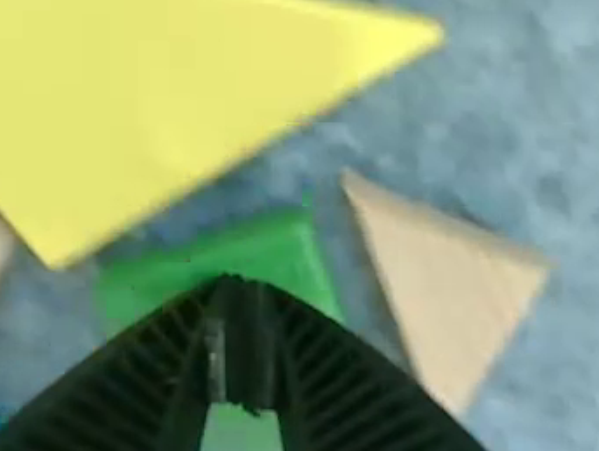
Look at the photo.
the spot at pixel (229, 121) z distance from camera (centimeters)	11.1
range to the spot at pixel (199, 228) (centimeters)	12.7
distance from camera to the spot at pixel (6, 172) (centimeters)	11.4
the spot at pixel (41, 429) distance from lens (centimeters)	9.2
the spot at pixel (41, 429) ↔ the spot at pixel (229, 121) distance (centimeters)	4.7
